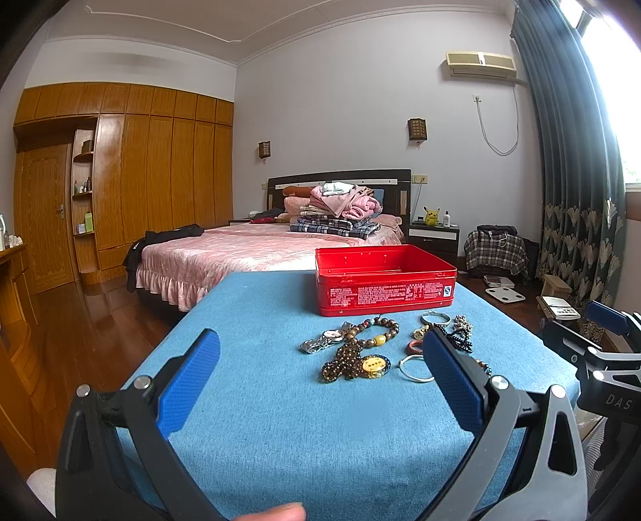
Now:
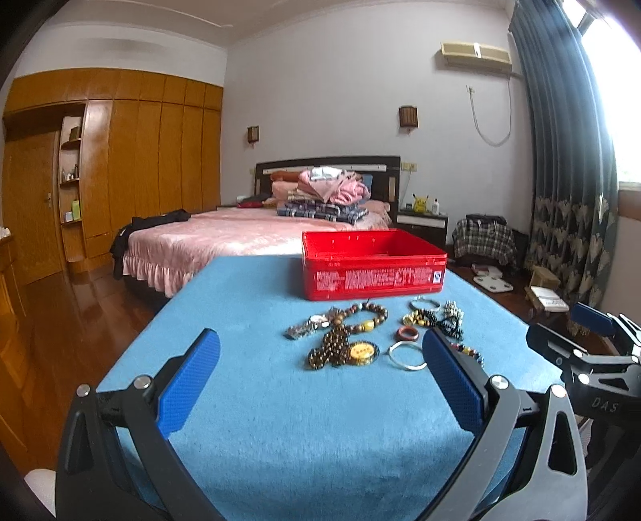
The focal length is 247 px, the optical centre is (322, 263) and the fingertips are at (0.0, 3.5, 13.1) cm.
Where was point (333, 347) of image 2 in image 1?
[346, 361]
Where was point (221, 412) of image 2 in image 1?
[238, 421]
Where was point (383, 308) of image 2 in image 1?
[395, 322]
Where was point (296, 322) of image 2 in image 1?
[310, 337]
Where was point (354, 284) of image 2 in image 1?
[367, 299]
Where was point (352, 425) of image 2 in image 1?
[363, 434]
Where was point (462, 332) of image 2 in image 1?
[471, 345]
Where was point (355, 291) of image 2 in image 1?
[367, 306]
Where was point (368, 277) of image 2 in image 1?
[380, 293]
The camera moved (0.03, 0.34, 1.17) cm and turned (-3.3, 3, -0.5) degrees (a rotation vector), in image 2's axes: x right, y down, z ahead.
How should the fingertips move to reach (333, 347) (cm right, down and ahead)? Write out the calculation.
Same point in image 1: (346, 361)
Lens distortion: small
With the camera's turn undone = (346, 361) rotated by (3.3, -3, 0.5) degrees = (332, 345)
Shift in y = 345 - 347 = -2 px, too small to triangulate
Estimated depth ≈ 25.6 cm
Right of the camera ≈ 1.2 cm
Down from the camera ≈ 9.1 cm
Offset = (right, down, depth) - fingertips = (1.2, 9.1, 25.6) - (0.0, 3.5, 13.1) = (1.2, 5.6, 12.5) cm
If I closed now, would that point be between the fingertips? no
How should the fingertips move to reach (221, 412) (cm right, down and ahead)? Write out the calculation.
Same point in image 1: (238, 421)
Lens distortion: too large to triangulate
Estimated depth ≈ 17.1 cm
Right of the camera ≈ -8.6 cm
Down from the camera ≈ 12.8 cm
Offset = (right, down, depth) - fingertips = (-8.6, 12.8, 17.1) - (0.0, 3.5, 13.1) = (-8.6, 9.3, 4.0) cm
If I closed now, would that point be between the fingertips? no
